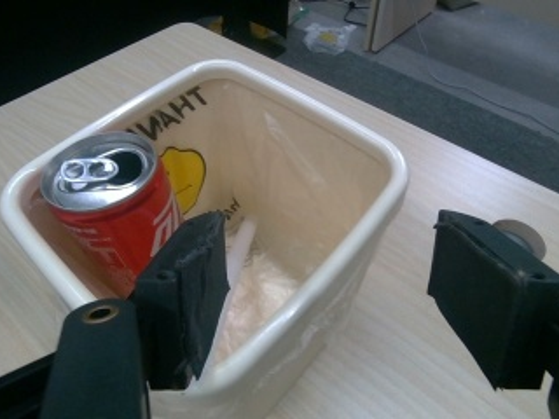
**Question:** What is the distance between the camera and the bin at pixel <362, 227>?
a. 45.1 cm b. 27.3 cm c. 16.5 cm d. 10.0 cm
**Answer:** c

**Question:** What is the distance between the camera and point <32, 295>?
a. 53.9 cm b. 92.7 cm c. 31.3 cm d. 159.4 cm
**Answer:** c

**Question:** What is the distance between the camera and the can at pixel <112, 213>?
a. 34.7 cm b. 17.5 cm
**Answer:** b

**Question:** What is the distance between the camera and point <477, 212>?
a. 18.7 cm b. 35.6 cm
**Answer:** b

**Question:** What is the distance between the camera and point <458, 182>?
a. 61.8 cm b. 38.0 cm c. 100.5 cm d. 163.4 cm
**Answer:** b

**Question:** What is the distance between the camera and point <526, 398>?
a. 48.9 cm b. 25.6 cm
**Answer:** b

